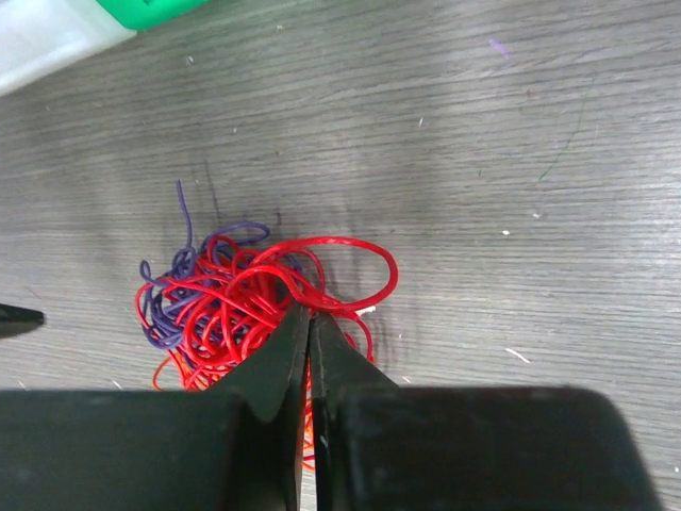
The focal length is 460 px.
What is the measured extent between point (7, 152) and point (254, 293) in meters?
0.193

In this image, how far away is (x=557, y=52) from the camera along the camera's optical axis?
0.150 m

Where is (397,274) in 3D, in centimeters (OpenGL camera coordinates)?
(2.3, -0.8, -18.7)

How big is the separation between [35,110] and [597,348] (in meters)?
0.288

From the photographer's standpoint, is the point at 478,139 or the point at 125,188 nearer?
the point at 478,139

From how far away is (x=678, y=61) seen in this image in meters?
0.141

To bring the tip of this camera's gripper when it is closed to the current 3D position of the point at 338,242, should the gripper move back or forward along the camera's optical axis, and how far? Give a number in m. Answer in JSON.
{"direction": "forward", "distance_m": 0.041}

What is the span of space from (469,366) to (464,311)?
0.083 feet

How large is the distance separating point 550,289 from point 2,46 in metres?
0.235

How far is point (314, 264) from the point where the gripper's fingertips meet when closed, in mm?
59

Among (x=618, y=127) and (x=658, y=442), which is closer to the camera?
(x=618, y=127)

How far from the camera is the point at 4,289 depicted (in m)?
0.297

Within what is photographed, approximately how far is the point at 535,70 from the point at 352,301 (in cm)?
11.2

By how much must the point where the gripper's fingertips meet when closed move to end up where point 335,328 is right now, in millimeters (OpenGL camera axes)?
(9, 1, 28)

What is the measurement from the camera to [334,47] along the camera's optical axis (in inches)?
6.82

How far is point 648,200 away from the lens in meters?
0.154

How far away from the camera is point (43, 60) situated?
18.3cm

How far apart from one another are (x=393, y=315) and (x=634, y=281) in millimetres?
89

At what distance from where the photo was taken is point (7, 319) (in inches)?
6.67

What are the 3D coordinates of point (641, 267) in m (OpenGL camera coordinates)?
(0.102, -0.004, -0.161)

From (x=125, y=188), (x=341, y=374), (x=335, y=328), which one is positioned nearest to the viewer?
(x=341, y=374)

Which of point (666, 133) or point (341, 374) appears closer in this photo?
point (341, 374)

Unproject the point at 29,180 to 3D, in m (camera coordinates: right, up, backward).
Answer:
(-0.180, 0.043, -0.255)

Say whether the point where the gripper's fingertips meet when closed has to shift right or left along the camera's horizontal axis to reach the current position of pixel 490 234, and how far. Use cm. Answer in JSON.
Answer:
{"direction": "right", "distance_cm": 6.7}

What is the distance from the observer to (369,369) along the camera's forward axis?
0.305 feet

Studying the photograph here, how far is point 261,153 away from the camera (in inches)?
7.79

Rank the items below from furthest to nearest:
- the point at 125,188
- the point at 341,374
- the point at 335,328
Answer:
1. the point at 125,188
2. the point at 335,328
3. the point at 341,374
